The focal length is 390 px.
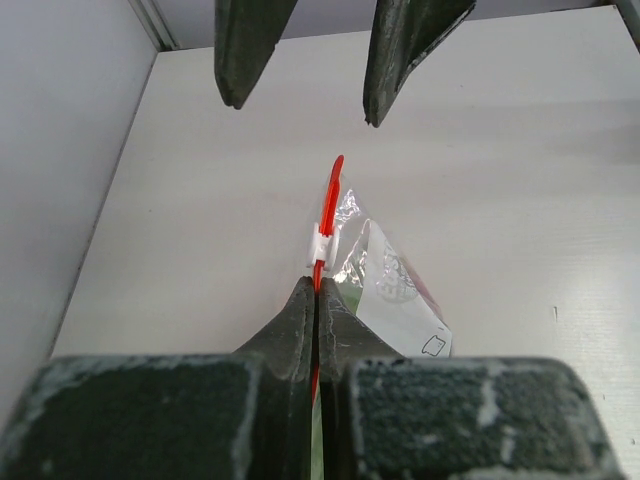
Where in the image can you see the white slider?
(318, 243)

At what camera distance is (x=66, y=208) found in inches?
18.52

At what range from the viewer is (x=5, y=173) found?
1.292ft

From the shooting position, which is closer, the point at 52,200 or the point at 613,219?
the point at 613,219

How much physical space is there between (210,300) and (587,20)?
63.4 cm

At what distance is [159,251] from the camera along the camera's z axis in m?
0.47

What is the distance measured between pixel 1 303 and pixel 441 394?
0.49 meters

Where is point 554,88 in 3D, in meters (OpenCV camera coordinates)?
(0.298, -0.196, 0.496)

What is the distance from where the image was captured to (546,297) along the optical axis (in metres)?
0.38

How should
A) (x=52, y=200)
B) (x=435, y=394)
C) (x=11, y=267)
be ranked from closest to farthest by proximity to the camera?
(x=435, y=394) → (x=11, y=267) → (x=52, y=200)

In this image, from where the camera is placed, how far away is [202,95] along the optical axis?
588 mm

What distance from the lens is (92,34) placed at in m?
0.52

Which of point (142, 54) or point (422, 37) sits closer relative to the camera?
point (422, 37)

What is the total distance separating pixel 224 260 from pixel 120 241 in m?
0.14

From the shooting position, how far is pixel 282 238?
45.1cm

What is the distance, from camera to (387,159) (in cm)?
48.1

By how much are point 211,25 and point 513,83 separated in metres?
0.49

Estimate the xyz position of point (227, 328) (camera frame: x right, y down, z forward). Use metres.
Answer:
(-0.101, 0.093, 0.410)
